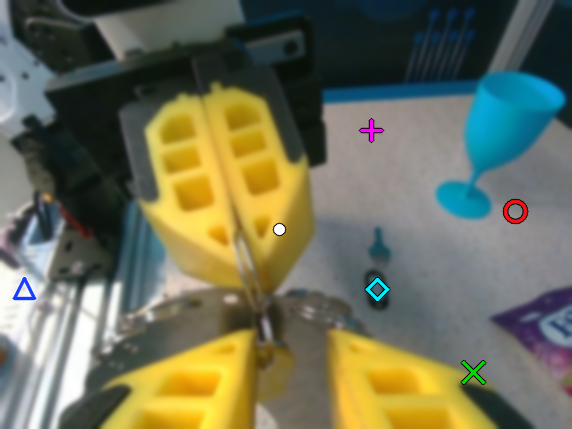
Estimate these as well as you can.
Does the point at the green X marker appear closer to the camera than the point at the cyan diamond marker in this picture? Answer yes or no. Yes.
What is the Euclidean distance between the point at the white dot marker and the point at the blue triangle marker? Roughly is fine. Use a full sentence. The vector from the point at the white dot marker to the point at the blue triangle marker has a length of 0.41 m.
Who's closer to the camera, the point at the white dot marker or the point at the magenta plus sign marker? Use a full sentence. Looking at the point at the white dot marker and the point at the magenta plus sign marker, what sits nearer the lens is the point at the white dot marker.
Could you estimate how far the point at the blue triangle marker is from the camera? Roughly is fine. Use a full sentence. Seen from the camera, the point at the blue triangle marker lies at a depth of 0.38 m.
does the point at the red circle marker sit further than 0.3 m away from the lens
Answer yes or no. Yes.
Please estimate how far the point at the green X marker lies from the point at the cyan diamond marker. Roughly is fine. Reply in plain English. Straight-line distance, the point at the green X marker to the point at the cyan diamond marker: 0.12 m.
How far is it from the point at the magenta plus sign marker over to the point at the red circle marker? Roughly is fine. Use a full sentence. The segment joining the point at the magenta plus sign marker and the point at the red circle marker has a length of 0.26 m.
